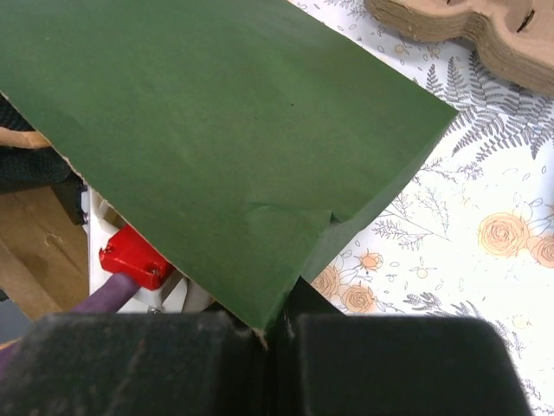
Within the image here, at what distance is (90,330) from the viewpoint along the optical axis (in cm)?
3.3

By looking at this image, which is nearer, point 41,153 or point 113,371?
point 113,371

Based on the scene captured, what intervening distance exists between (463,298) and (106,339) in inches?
13.33

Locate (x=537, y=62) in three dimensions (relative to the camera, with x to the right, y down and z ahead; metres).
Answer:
(0.187, -0.107, 0.242)

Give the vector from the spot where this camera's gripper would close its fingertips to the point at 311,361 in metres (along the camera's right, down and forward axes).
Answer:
(0.005, -0.005, -0.116)

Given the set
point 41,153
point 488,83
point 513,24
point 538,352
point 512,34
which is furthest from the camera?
point 488,83

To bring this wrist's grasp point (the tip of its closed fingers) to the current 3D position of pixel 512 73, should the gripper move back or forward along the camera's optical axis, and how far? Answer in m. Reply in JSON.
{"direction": "forward", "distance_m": 0.115}

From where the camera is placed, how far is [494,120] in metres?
0.310

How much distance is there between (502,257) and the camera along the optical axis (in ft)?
0.989

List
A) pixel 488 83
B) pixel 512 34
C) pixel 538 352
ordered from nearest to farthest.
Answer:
1. pixel 512 34
2. pixel 538 352
3. pixel 488 83

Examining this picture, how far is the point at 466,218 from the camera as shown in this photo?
1.020 feet

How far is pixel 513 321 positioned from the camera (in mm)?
296

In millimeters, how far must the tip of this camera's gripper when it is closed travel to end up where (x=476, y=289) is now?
245

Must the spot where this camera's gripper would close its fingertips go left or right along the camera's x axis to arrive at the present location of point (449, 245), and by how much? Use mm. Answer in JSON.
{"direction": "right", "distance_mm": 161}

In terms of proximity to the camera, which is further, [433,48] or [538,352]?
[433,48]

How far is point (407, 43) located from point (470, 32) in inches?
2.69

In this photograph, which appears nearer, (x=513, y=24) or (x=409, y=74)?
(x=513, y=24)

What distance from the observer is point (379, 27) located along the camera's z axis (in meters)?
0.341

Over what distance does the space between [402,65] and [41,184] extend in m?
0.322

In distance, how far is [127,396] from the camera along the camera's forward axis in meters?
0.029

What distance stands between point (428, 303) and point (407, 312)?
20mm

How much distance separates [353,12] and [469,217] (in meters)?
0.235

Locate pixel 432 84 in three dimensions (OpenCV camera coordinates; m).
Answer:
(0.149, -0.123, 0.325)

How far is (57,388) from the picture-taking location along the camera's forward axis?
0.030m

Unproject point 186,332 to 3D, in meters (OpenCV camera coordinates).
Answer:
(-0.009, 0.012, 0.033)

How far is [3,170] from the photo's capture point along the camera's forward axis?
0.127 meters

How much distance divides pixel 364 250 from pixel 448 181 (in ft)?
0.331
